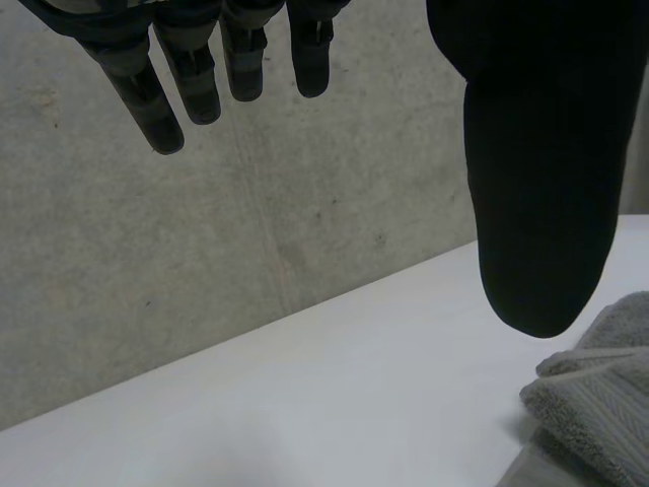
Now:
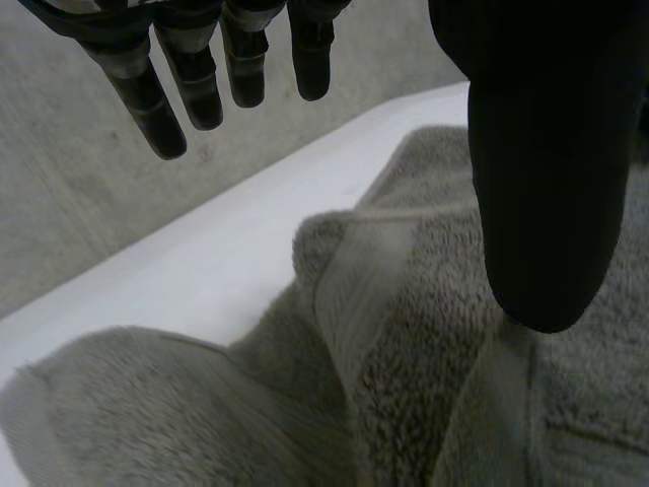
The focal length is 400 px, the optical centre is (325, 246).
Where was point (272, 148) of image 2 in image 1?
[433, 244]
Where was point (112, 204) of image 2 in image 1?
[304, 270]
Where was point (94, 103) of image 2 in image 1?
[312, 189]
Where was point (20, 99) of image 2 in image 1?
[266, 180]
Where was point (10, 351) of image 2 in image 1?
[242, 381]
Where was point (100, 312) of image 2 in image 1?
[321, 367]
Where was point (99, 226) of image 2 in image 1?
[291, 287]
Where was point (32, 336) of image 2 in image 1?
[257, 372]
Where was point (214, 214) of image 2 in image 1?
[392, 297]
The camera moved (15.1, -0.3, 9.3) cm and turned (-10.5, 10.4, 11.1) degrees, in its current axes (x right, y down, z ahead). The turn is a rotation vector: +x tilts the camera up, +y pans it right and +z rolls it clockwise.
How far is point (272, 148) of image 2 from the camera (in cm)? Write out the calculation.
In image 1: (433, 244)
Lens distortion: small
Without the rotation = (433, 244) rotated by (10.5, -10.4, -11.1) degrees = (350, 157)
Disparity in x = 350 - 272 = 78 px
Pixels from centre = 350 - 325 = 25 px
Depth = (focal length * move right - pixels from centre * move ahead) / disparity = (400 * 15.1 - 25 * 9.3) / 78 = (6040 - 232.5) / 78 = 5807.5 / 78 = 74.5 cm
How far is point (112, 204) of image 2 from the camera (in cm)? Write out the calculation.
In image 1: (304, 270)
Lens distortion: small
Without the rotation = (304, 270) rotated by (10.5, -10.4, -11.1) degrees = (228, 207)
Disparity in x = 228 - 112 = 116 px
Pixels from centre = 228 - 325 = -97 px
Depth = (focal length * move right - pixels from centre * move ahead) / disparity = (400 * 15.1 - (-97) * 9.3) / 116 = (6040 - (-902.1)) / 116 = 6942.1 / 116 = 59.8 cm
